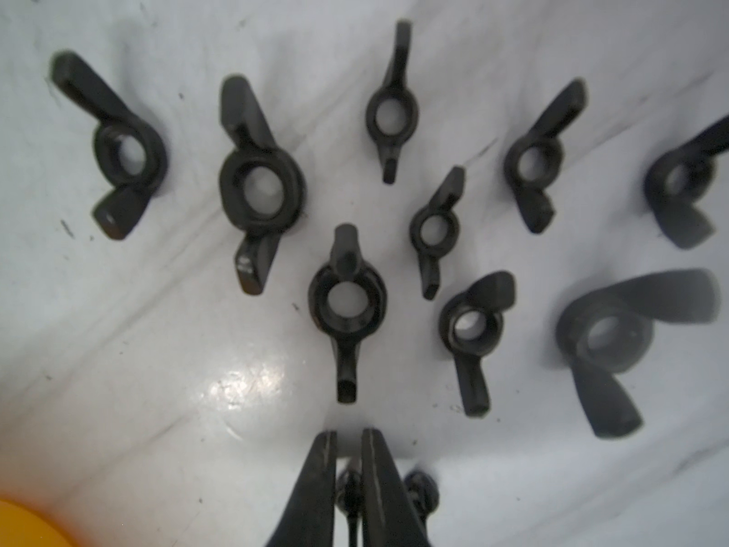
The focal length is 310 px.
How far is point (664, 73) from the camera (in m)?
0.067
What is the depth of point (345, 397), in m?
0.072
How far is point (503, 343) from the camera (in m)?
0.085
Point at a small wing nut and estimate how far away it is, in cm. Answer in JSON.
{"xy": [350, 487], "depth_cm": 9.8}
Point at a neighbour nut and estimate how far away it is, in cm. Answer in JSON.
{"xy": [346, 358], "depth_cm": 7.4}
